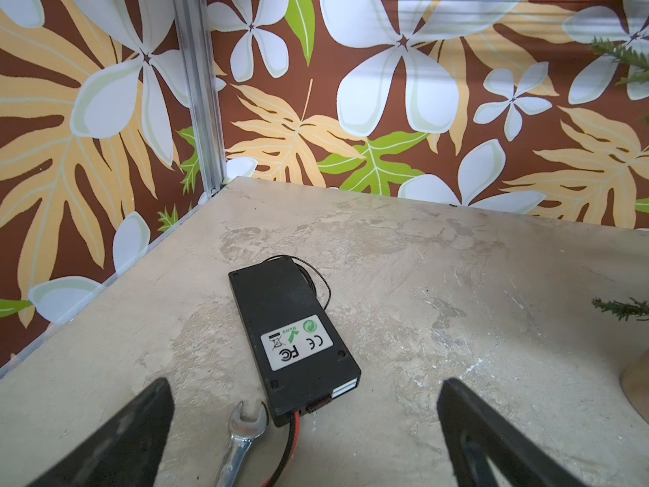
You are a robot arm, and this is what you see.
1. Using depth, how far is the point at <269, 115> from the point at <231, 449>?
It's about 45.5 centimeters.
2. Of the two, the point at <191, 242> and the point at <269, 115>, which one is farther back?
The point at <269, 115> is the more distant one.
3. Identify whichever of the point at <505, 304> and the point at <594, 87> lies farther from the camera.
The point at <594, 87> is the farther one.
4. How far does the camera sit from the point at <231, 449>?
Its depth is about 17.0 centimeters.
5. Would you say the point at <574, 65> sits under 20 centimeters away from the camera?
No.
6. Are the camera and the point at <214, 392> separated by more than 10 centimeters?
Yes.
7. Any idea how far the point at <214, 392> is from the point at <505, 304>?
I get 29.4 centimeters.
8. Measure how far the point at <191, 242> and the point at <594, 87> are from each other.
Just about 57.5 centimeters.
